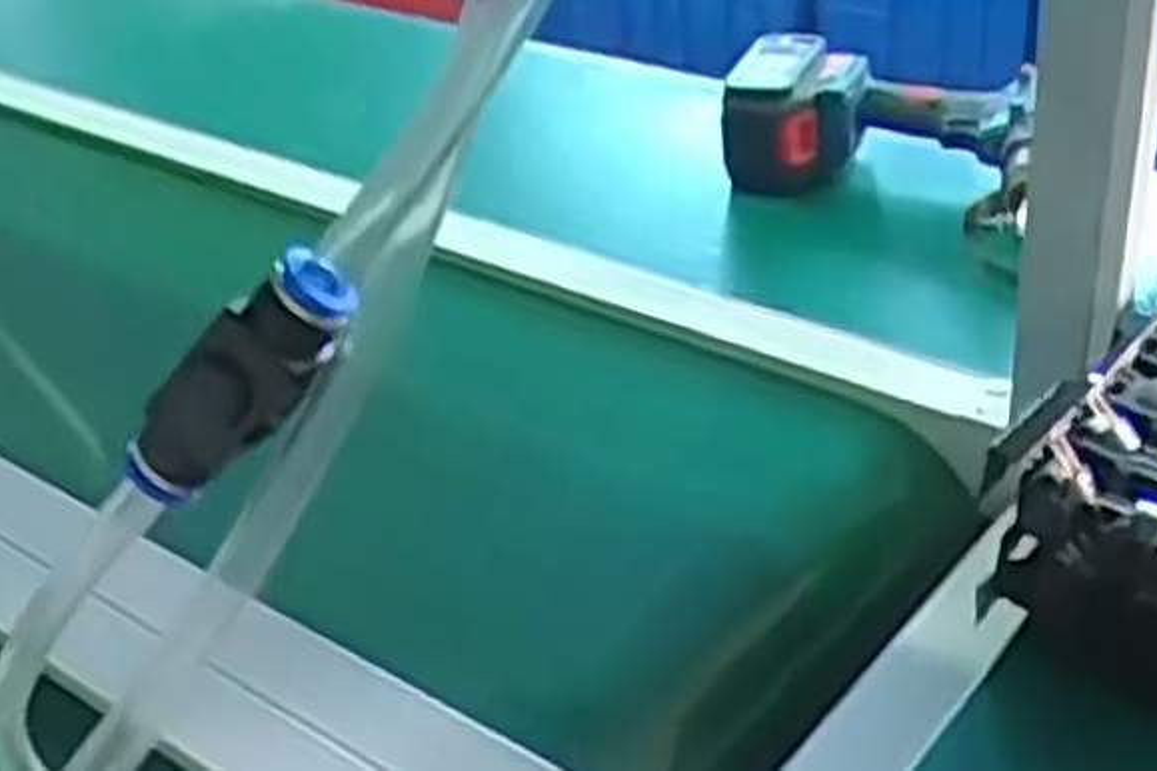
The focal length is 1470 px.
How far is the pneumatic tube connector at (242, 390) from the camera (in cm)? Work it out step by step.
Endpoints: (333, 266), (148, 495)
Physical span ≈ 4.8 cm
Span in the image = √((333 - 148)² + (495 - 266)²) = 294 px
Distance from the camera = focal length · physical span / span in the image = 1470 · 4.8 / 294 = 24.0 cm
